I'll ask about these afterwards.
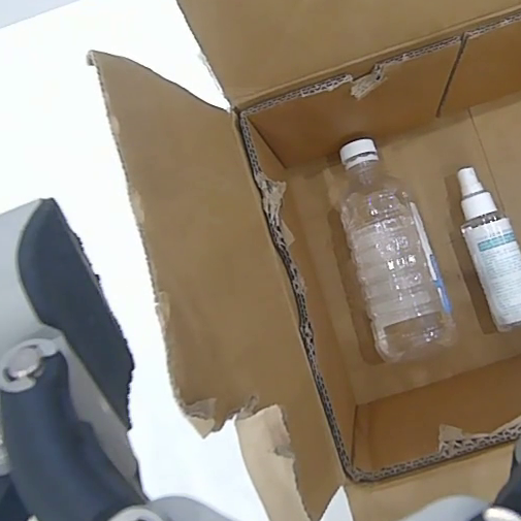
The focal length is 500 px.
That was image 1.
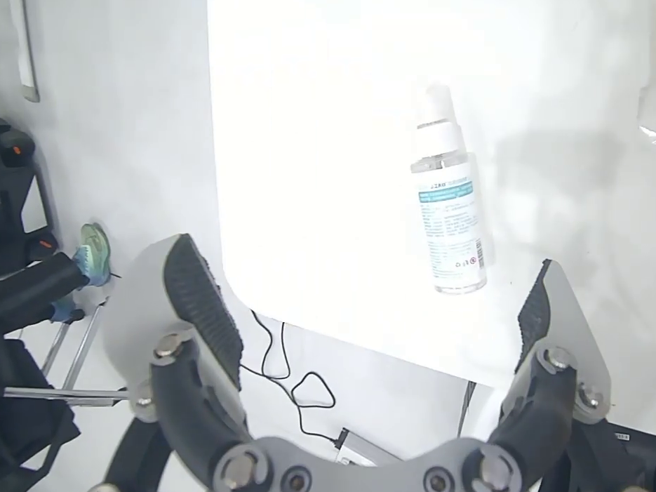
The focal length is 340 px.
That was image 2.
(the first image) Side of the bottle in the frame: right.
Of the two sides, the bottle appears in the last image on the right.
